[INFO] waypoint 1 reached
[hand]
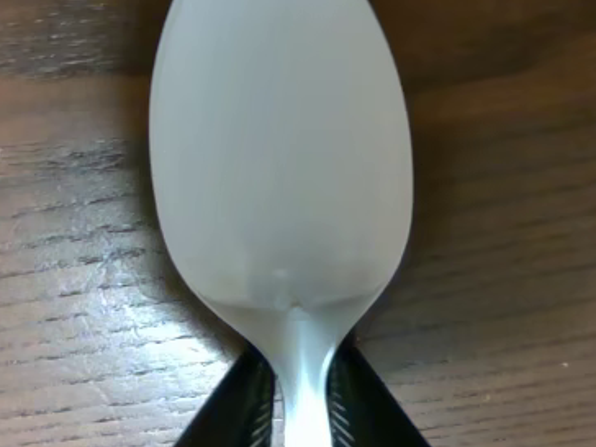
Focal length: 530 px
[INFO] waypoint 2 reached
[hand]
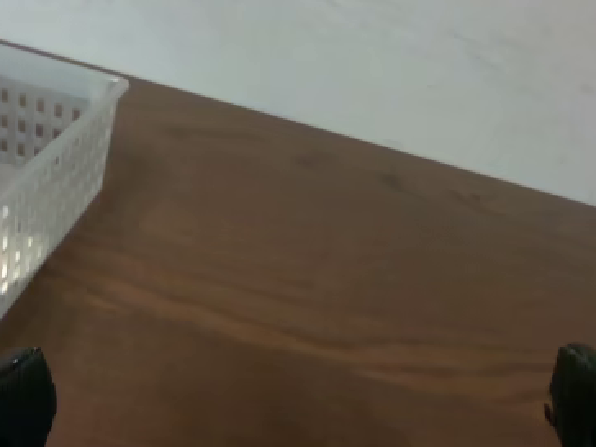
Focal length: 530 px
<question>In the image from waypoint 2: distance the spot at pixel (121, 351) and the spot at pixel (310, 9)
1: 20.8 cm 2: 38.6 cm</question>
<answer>2: 38.6 cm</answer>
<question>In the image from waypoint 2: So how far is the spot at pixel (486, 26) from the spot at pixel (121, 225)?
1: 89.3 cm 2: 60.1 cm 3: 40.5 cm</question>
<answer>3: 40.5 cm</answer>
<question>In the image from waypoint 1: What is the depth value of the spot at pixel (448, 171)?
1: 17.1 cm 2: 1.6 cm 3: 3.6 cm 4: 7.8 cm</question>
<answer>4: 7.8 cm</answer>
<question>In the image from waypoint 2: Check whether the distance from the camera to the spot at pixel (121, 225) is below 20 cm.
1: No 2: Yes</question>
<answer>1: No</answer>
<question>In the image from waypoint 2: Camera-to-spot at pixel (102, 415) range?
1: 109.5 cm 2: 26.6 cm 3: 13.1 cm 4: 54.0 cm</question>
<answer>2: 26.6 cm</answer>
